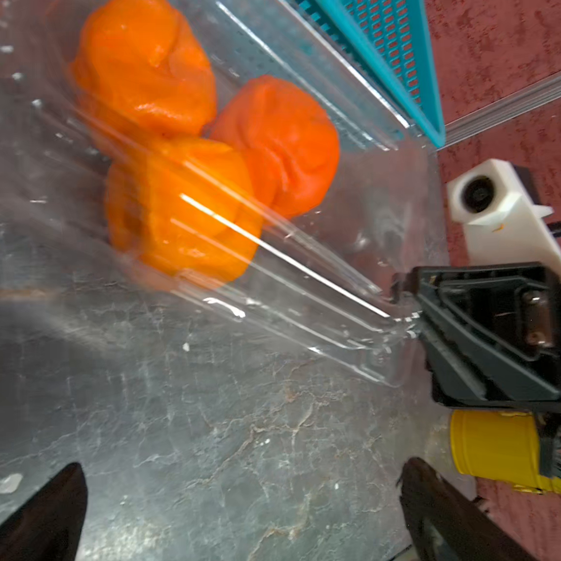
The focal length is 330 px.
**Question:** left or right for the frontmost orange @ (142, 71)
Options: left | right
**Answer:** left

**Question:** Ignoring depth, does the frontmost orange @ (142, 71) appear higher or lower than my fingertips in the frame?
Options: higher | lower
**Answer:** higher

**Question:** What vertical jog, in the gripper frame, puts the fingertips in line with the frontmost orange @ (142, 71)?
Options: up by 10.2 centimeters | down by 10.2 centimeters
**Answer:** up by 10.2 centimeters

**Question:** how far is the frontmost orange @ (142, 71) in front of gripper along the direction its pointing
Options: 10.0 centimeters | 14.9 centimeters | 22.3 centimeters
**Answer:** 10.0 centimeters

